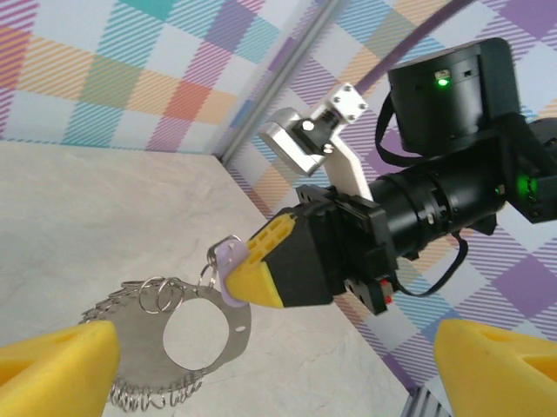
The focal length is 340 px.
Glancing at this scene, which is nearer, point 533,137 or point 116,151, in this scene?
point 533,137

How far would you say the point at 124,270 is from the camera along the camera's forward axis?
478mm

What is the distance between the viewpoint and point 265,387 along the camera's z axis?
0.481 meters

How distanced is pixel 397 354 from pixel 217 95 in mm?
705

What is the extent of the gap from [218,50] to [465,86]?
0.580m

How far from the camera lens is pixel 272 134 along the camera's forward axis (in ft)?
0.676

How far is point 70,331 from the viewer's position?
0.275 ft

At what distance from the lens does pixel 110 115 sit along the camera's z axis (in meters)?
0.625

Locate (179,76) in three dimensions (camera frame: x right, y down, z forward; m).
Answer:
(-0.183, -0.261, 0.664)

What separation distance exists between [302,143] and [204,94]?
60.0 centimetres

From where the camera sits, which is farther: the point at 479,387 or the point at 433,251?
the point at 433,251

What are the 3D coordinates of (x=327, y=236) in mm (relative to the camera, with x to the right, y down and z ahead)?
(35, 17, 220)

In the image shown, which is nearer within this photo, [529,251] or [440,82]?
[440,82]

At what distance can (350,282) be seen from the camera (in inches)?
8.93

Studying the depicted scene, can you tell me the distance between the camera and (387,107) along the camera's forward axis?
0.263 metres

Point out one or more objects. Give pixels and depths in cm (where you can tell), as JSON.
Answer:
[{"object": "lilac tag", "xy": [228, 258], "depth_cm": 22.6}, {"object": "keyring", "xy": [131, 335]}]

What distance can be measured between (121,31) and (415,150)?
19.81 inches

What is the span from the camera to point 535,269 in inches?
24.05
